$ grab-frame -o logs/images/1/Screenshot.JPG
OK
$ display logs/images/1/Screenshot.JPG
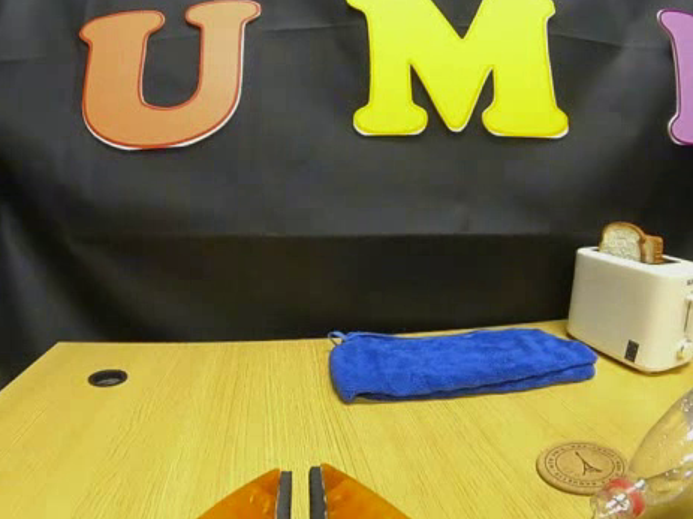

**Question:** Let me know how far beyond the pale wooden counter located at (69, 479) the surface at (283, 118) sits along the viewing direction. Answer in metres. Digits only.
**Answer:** 0.348

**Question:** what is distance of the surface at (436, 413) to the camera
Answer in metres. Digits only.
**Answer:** 0.479

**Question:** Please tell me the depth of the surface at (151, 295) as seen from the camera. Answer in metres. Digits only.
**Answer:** 0.683

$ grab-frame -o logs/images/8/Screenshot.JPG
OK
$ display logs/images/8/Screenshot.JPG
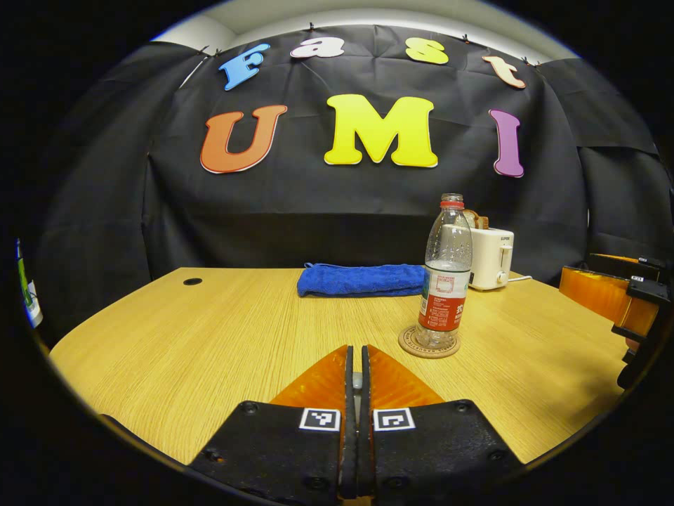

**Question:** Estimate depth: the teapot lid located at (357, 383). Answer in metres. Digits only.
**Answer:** 0.098

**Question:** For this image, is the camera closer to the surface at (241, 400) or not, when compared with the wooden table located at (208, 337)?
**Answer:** yes

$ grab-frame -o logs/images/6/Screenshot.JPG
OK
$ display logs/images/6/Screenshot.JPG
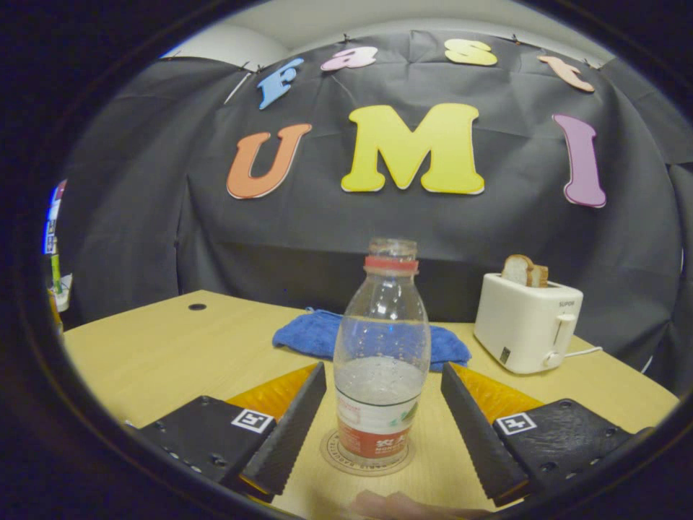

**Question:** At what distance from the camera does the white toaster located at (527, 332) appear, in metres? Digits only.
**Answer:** 0.245

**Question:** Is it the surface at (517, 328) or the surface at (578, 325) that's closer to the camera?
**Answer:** surface at (517, 328)

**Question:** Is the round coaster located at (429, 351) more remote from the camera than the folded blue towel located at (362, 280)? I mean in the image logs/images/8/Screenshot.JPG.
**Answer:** no

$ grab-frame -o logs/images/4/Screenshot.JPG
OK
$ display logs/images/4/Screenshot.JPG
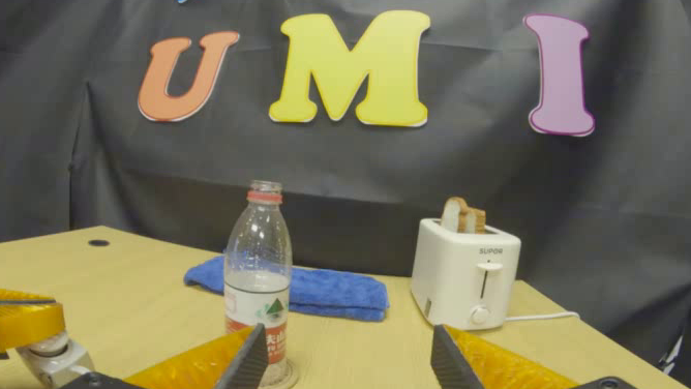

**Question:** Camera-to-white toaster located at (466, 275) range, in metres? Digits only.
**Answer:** 0.413

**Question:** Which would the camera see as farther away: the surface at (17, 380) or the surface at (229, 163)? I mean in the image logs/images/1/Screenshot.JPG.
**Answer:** surface at (229, 163)

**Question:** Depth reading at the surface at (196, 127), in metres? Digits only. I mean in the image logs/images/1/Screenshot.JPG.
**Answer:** 0.657

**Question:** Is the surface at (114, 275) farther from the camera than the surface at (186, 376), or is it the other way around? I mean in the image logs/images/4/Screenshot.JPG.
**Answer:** surface at (114, 275)

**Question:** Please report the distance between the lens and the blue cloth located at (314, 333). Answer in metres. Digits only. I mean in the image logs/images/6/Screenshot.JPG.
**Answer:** 0.386

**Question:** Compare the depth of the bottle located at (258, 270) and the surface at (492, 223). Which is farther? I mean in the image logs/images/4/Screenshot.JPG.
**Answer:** surface at (492, 223)

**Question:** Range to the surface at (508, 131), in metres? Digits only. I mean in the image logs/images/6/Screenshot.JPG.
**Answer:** 0.380

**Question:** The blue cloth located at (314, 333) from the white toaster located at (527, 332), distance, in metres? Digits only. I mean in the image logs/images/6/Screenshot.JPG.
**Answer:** 0.347

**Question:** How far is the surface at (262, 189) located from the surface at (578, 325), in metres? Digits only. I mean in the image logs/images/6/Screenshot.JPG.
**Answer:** 1.019

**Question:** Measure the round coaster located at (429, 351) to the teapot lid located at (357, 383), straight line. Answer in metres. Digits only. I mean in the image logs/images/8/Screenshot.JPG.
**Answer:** 0.194

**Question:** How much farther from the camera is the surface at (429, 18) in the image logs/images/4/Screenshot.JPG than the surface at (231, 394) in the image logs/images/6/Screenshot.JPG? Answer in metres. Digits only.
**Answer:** 0.383

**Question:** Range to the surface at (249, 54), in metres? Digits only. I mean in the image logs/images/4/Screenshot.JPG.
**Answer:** 0.748

